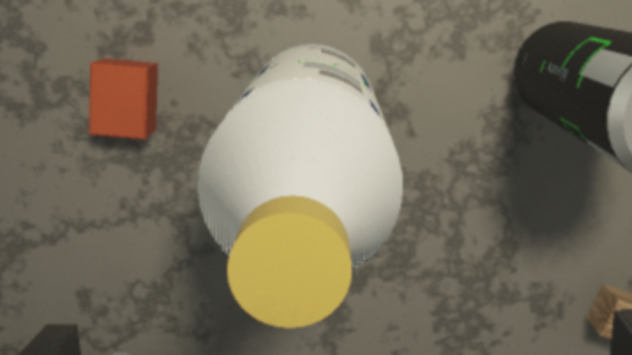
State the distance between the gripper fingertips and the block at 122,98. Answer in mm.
243 mm
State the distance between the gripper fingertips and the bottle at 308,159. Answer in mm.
68 mm
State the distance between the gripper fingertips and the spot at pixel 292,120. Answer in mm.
85 mm
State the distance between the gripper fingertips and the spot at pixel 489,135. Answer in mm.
257 mm
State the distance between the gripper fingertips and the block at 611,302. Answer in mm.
295 mm
